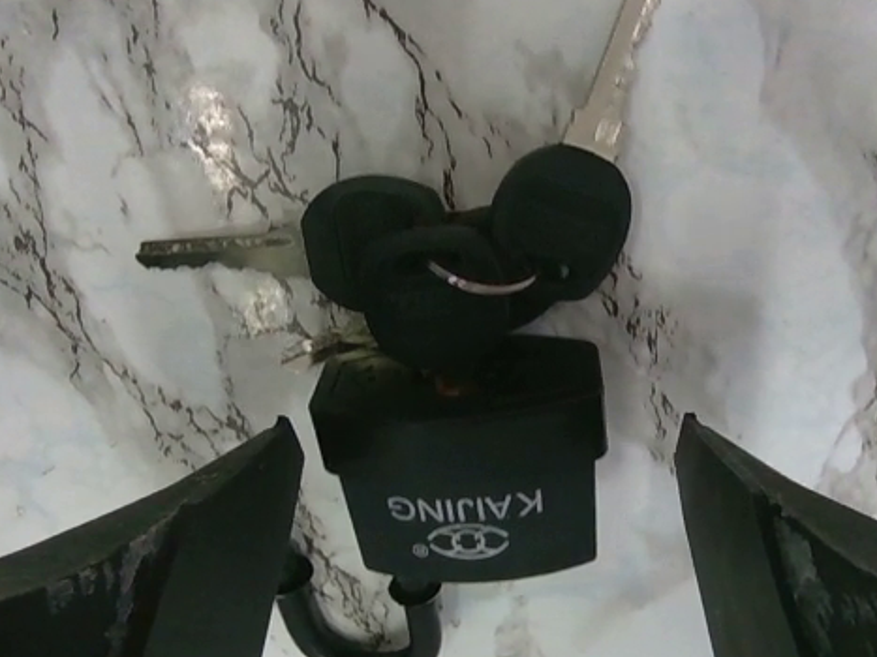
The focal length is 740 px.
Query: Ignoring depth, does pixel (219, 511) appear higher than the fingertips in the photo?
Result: no
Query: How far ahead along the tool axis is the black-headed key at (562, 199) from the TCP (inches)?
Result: 1.0 inches
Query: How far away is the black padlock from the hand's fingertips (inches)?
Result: 0.4 inches
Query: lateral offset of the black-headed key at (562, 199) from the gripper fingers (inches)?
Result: right by 0.6 inches
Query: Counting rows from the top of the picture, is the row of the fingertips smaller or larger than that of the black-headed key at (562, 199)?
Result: larger
